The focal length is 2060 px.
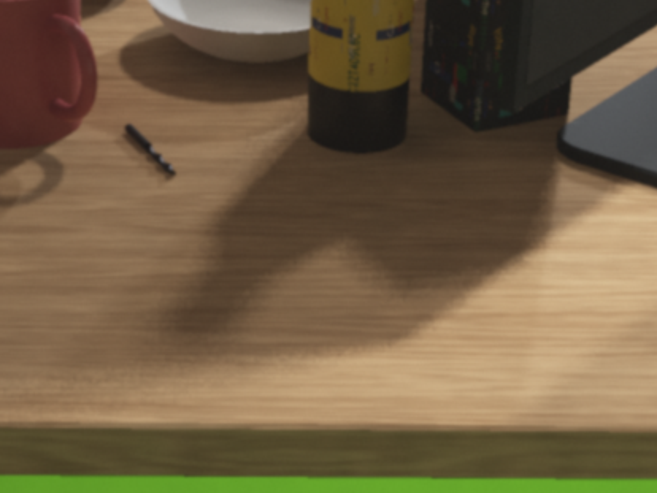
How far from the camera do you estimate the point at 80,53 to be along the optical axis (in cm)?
116.1

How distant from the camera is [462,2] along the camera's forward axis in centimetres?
122.5

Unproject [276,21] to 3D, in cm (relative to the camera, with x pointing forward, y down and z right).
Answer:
(138.3, -15.2, -3.5)

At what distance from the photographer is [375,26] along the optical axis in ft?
3.855

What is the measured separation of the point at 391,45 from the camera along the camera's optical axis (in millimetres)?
1185

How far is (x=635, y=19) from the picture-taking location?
1.059m

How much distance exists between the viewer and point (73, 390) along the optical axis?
969 millimetres

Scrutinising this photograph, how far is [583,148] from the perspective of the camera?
1205 mm

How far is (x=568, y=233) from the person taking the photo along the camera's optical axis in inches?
44.47

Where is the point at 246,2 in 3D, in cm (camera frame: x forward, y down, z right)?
(139.4, -16.6, -5.5)

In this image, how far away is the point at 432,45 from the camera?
49.90 inches

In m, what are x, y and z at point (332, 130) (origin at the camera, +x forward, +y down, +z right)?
(1.209, -0.068, 0.002)
